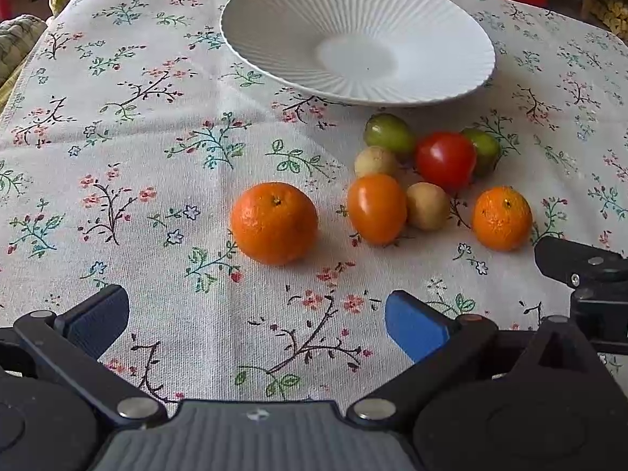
Prompt: As the image shows it, is the cloth at (133, 130) left or right of the orange tomato at (375, 198)?
Response: left

Prompt: For a robot that picked up the small orange at (274, 217), which way would it carry it to reach the orange tomato at (375, 198), left or right in the frame?
Response: right

Prompt: Compared with 3 centimetres, is the small orange at (274, 217) narrower?
Response: Nope

